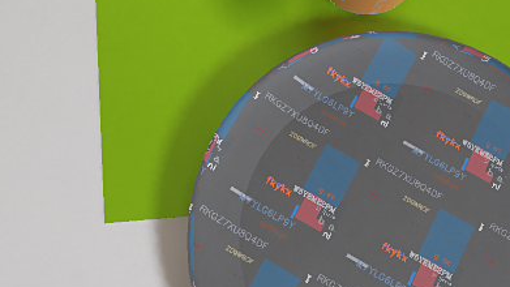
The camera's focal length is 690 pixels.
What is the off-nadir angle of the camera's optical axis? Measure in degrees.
14°
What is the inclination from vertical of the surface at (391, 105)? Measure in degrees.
90°
